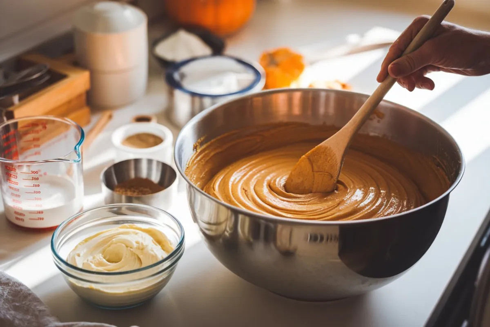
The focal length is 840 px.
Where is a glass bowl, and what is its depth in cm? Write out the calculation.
Location: (117, 281)
Edges: (54, 260), (183, 249)
Apparent size = sqrt((183 - 54)^2 + (260 - 249)^2) = 129 px
Physical size: about 13.1 cm
Depth = focal length * physical size / apparent size = 840 * 13.1 / 129 = 85.3 cm
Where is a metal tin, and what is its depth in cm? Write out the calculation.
Location: (205, 100)
Edges: (169, 98), (260, 66)
Apparent size = sqrt((260 - 169)^2 + (98 - 66)^2) = 96 px
Physical size: about 13.4 cm
Depth = focal length * physical size / apparent size = 840 * 13.4 / 96 = 117.2 cm
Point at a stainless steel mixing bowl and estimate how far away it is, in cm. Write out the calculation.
Location: (317, 241)
Edges: (188, 194), (445, 212)
Apparent size = sqrt((445 - 188)^2 + (212 - 194)^2) = 258 px
Physical size: about 24.7 cm
Depth = focal length * physical size / apparent size = 840 * 24.7 / 258 = 80.4 cm
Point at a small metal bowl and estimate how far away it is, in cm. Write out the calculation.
Location: (144, 172)
Edges: (100, 179), (176, 184)
Apparent size = sqrt((176 - 100)^2 + (184 - 179)^2) = 76 px
Physical size: about 9.0 cm
Depth = focal length * physical size / apparent size = 840 * 9.0 / 76 = 99.5 cm
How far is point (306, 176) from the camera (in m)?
0.925
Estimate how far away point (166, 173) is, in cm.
100.1
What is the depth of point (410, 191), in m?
0.928
